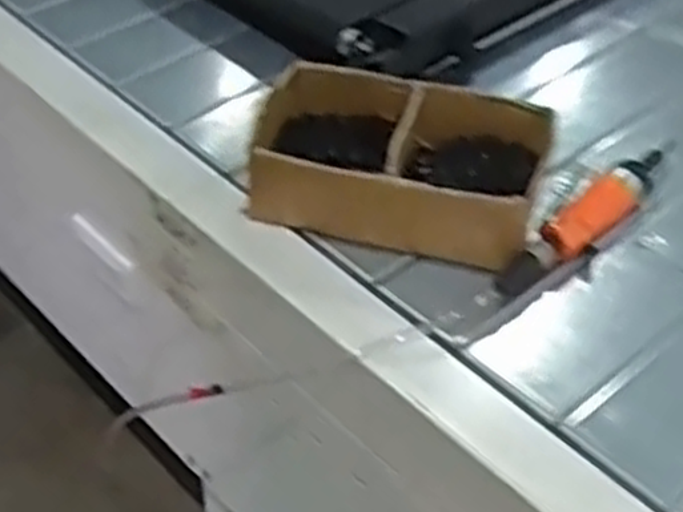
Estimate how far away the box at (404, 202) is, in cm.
90.0
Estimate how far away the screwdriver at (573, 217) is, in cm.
88.7
